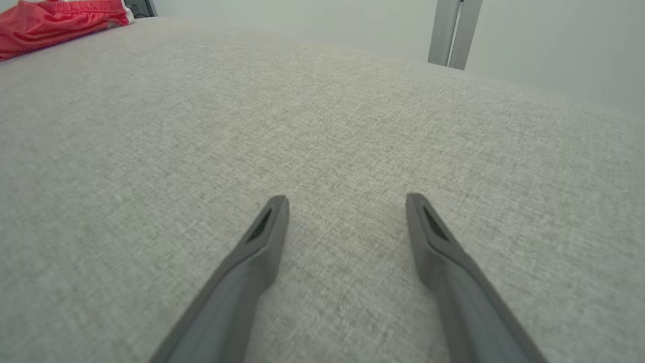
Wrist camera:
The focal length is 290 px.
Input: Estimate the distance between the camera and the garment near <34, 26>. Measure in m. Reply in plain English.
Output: Estimated at 0.323 metres.
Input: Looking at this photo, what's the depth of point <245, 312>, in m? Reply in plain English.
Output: It's 0.072 metres away.
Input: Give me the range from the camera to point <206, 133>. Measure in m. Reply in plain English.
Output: That's 0.160 metres.
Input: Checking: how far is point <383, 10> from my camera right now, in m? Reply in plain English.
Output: I'd say 0.575 metres.
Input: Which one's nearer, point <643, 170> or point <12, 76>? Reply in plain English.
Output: Point <643, 170>, it seems.
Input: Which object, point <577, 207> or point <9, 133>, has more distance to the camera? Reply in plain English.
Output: Point <9, 133> is the farther one.
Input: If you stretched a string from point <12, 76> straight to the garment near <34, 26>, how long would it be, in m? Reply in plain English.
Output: Estimated: 0.099 metres.
